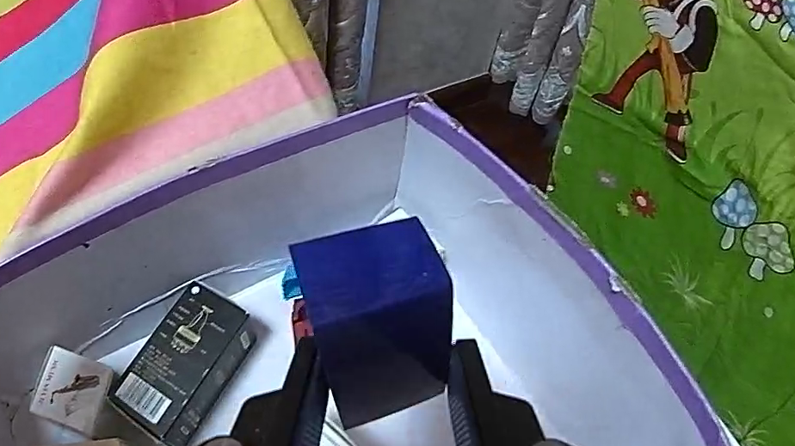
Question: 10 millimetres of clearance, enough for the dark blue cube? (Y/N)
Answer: N

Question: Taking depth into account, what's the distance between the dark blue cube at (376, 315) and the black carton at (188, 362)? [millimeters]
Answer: That's roughly 187 millimetres.

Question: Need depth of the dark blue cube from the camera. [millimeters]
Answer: About 94 millimetres from the camera.

